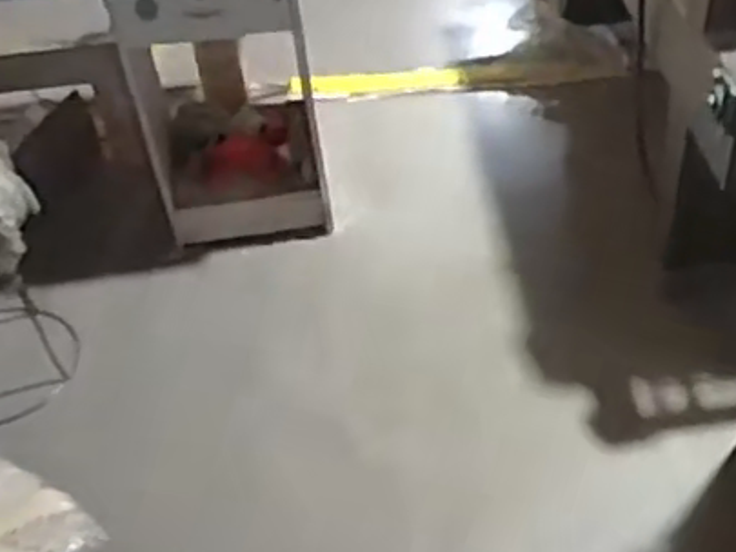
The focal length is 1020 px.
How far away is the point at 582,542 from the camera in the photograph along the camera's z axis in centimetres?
181.6

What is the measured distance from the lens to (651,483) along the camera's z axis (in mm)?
1923

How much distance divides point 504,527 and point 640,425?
1.323ft

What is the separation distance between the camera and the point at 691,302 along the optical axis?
2.151 meters

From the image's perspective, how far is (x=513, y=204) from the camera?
2.664 m

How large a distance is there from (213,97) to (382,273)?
0.722 metres

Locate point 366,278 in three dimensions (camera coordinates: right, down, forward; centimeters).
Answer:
(-0.2, 0.8, 239.3)

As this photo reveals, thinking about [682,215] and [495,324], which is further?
[495,324]

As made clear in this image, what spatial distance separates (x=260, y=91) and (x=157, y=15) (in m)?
0.681

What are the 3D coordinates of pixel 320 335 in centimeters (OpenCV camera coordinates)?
(-10.1, 13.1, 225.1)

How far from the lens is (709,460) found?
1.949 meters

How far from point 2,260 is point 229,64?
1000mm

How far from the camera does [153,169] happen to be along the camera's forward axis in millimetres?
2417

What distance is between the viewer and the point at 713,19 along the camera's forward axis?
5.831 ft

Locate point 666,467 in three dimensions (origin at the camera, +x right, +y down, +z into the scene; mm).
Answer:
(593, 380, 1954)

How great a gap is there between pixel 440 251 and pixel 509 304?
0.742 ft

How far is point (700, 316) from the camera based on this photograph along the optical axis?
2.146 meters

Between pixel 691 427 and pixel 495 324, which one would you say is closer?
pixel 691 427

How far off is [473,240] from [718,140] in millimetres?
906

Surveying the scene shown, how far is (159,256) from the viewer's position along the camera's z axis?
2422mm
